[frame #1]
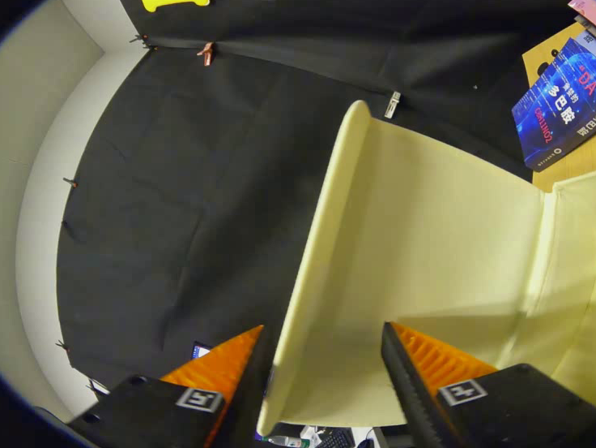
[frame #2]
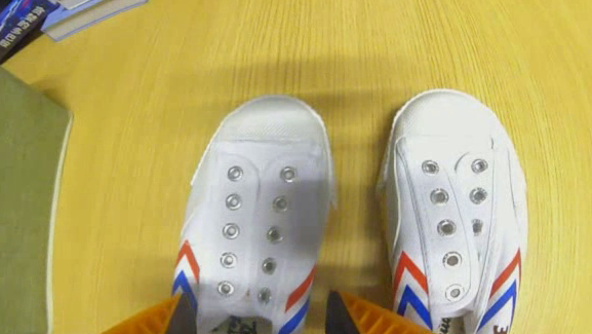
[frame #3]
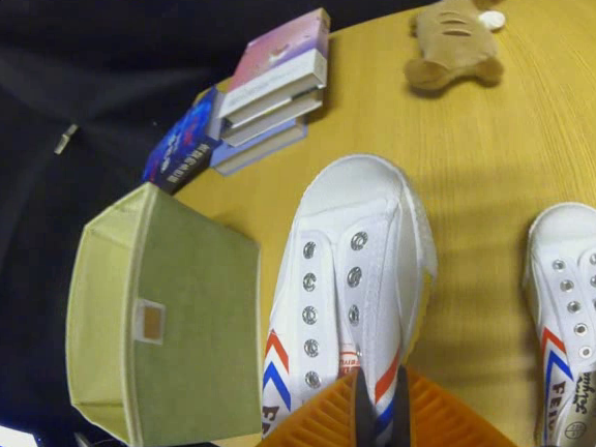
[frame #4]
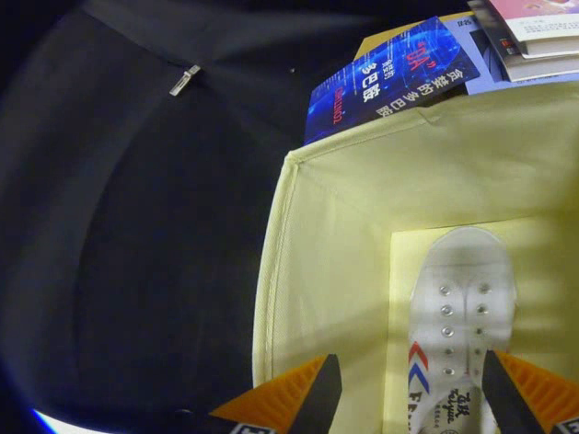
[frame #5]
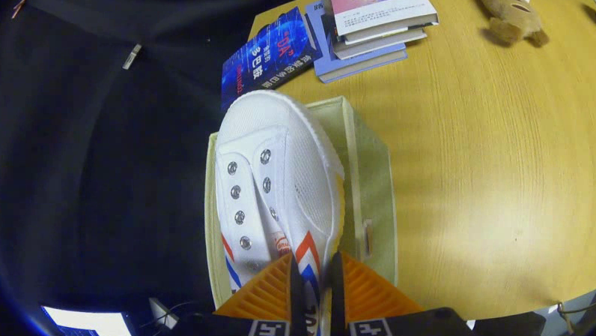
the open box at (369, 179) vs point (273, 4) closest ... The open box at (369, 179)
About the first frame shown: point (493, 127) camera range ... 63.6 cm
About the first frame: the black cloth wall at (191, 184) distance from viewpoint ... 78.1 cm
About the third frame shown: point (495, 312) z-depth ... 23.6 cm
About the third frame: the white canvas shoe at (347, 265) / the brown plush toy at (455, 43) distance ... 35.6 cm
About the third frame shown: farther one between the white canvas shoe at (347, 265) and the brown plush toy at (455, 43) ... The brown plush toy
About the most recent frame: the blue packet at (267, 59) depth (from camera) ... 46.7 cm
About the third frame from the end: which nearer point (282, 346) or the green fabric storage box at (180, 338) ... Point (282, 346)
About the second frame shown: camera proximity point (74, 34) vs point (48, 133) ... Point (48, 133)
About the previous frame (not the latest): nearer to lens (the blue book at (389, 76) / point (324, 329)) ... Point (324, 329)
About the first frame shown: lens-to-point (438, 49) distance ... 55.7 cm
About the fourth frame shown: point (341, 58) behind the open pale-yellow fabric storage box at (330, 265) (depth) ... 54.6 cm
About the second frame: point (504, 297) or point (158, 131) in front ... Point (504, 297)
